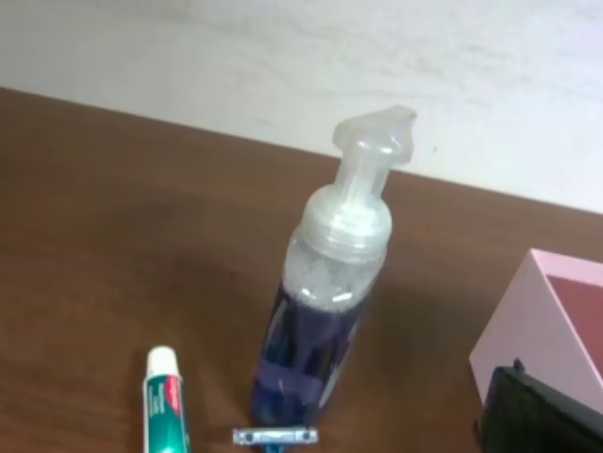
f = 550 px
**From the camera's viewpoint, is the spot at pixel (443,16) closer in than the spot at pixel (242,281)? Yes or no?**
No

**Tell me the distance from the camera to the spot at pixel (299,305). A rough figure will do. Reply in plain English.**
Maybe 26 centimetres.

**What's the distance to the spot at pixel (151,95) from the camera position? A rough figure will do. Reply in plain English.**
That's 61 centimetres.

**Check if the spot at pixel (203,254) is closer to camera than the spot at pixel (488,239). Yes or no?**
Yes

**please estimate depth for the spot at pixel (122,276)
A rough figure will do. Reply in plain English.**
Its depth is about 38 centimetres.

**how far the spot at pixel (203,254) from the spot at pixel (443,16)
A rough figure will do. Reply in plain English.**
About 34 centimetres apart.

